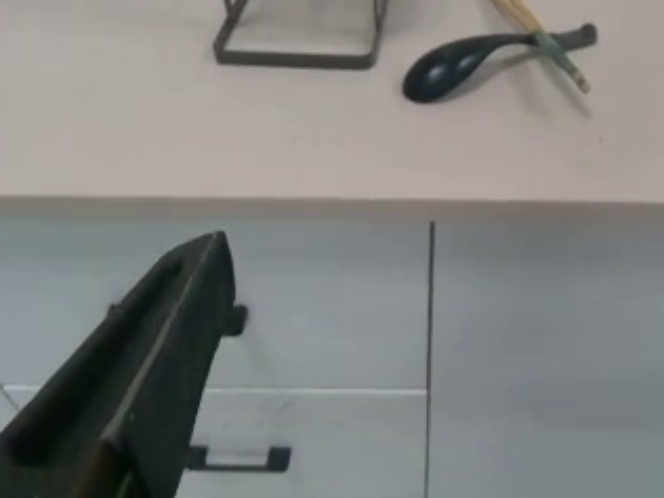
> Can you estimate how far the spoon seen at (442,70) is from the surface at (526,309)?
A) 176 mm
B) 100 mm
A) 176 mm
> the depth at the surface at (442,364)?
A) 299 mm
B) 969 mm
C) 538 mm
C) 538 mm
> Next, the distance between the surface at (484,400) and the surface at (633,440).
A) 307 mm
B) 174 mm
B) 174 mm
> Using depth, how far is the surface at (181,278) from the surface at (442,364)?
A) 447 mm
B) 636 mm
A) 447 mm
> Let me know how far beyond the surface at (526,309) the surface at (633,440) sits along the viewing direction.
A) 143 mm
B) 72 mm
A) 143 mm
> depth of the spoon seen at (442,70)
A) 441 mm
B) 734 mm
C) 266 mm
A) 441 mm
